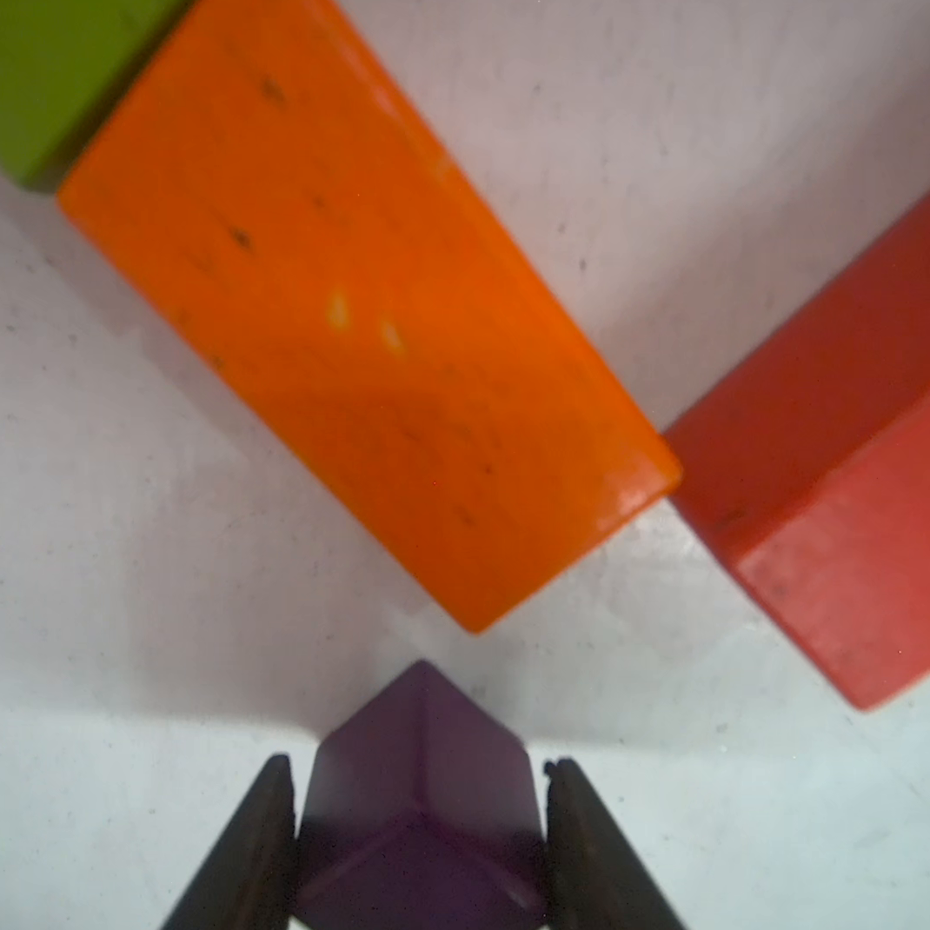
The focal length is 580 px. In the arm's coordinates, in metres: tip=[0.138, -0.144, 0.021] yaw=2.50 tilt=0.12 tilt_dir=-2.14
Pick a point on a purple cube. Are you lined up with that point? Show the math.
Purple cube: pixel (419, 839)
Where the gripper would land: (412, 789)
Offset right in the image: about 0.000 m
Offset up in the image: about 0.008 m, ignoring height (the point only appears below the landing spot because of the viewpoint)
Image right, in the arm's axes = (cos(yaw), sin(yaw)) = (cos(2.50), sin(2.50)) = (-0.801, 0.598)
Image up, in the arm's axes = (-sin(yaw), cos(yaw)) = (-0.598, -0.801)
Move = offset right * image right + offset up * image up = 0.000 * (-0.801, 0.598) + 0.008 * (-0.598, -0.801) = (-0.005, -0.006) m
Goal = tip + move = (0.138, -0.144) + (-0.005, -0.006) = (0.133, -0.150) m
Length of the move = sqrt((-0.005)^2 + (-0.006)^2) = 0.008 m
Lined up (within 0.02 m)? 0.008 < 0.02, so yes
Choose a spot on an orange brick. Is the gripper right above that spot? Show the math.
Orange brick: pixel (368, 306)
Where the gripper would land: (412, 789)
Offset right in the image: about -0.004 m
Offset up in the image: about 0.074 m
Image right, in the arm's axes = (cos(yaw), sin(yaw)) = (cos(2.50), sin(2.50)) = (-0.801, 0.598)
Image up, in the arm's axes = (-sin(yaw), cos(yaw)) = (-0.598, -0.801)
Move = offset right * image right + offset up * image up = -0.004 * (-0.801, 0.598) + 0.074 * (-0.598, -0.801) = (-0.041, -0.062) m
Goal = tip + move = (0.138, -0.144) + (-0.041, -0.062) = (0.097, -0.206) m
Length of the move = sqrt((-0.041)^2 + (-0.062)^2) = 0.074 m
Lined up (within 0.02 m)? 0.074 >= 0.02, so no
